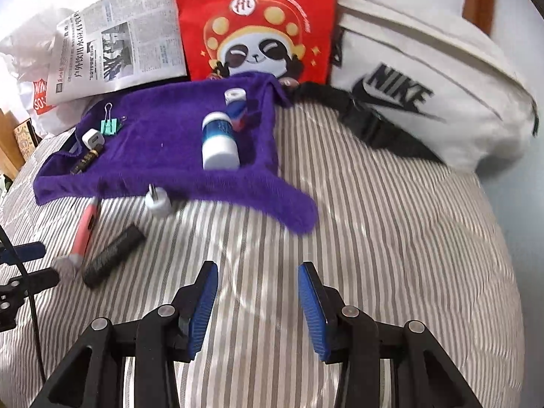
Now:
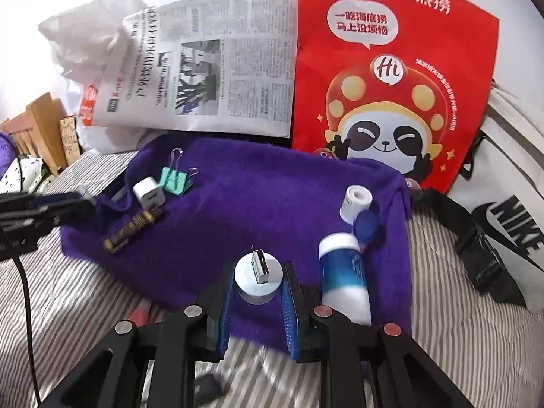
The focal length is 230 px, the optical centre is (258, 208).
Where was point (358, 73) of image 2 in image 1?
[222, 15]
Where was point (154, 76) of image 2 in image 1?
[86, 60]
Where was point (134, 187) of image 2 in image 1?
[82, 138]
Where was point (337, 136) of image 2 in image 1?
[218, 62]
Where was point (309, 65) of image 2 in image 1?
[187, 20]
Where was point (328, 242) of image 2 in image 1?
[205, 121]
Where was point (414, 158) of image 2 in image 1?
[283, 61]
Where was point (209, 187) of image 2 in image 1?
[134, 123]
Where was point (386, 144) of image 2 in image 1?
[256, 56]
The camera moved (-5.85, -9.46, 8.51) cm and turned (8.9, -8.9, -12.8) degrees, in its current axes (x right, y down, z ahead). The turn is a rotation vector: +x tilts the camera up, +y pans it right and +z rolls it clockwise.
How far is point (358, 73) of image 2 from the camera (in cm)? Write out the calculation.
Same point in image 1: (222, 15)
Lens distortion: too large to triangulate
Depth ≈ 19.5 cm
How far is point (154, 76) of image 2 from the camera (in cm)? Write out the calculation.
Same point in image 1: (86, 60)
Lens distortion: too large to triangulate
Depth ≈ 25.6 cm
